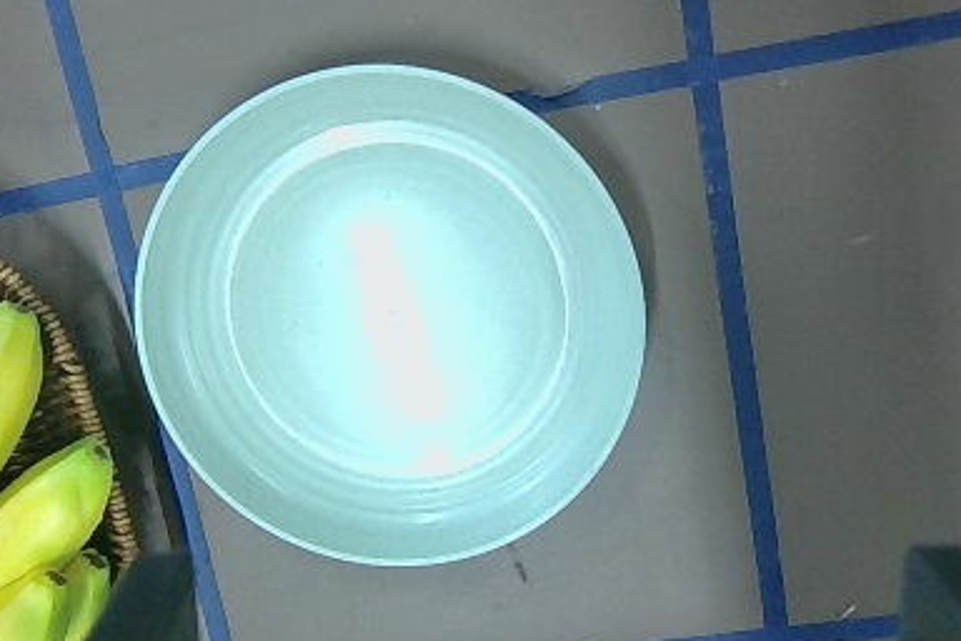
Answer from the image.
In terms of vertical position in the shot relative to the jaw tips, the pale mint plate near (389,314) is further up.
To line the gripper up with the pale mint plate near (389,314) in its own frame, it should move 0.047 metres left and 0.035 metres down.
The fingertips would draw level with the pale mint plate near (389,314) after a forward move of 0.301 metres.
